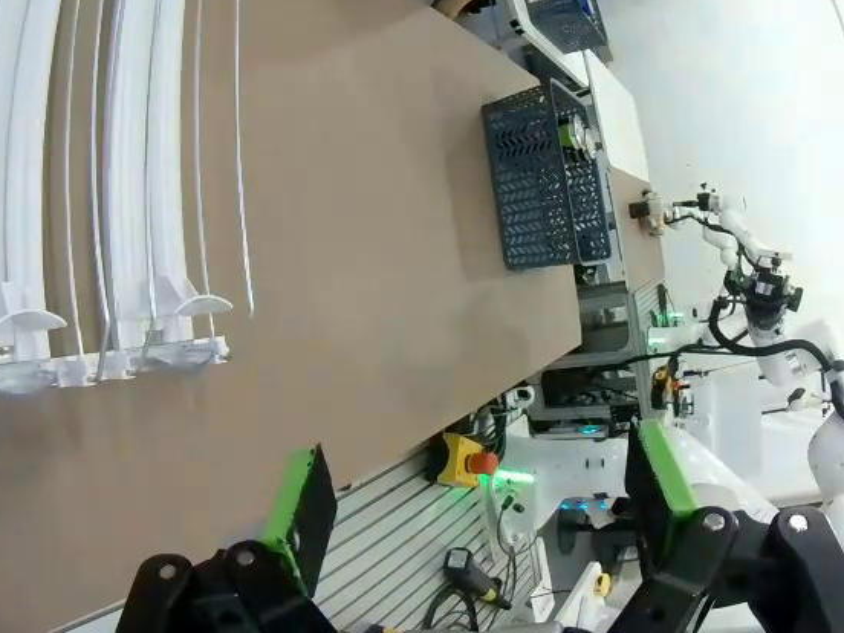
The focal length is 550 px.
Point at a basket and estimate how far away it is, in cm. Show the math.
Location: (548, 188)
Edges: (532, 89), (559, 264)
Size in pixels = √((559 - 532)² + (264 - 89)²) = 177 px
Real size ≈ 28.2 cm
Depth = focal length × real size / size in pixels = 550 × 28.2 / 177 = 87.6 cm
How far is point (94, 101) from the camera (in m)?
0.308
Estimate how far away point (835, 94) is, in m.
3.596
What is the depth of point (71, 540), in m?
0.261
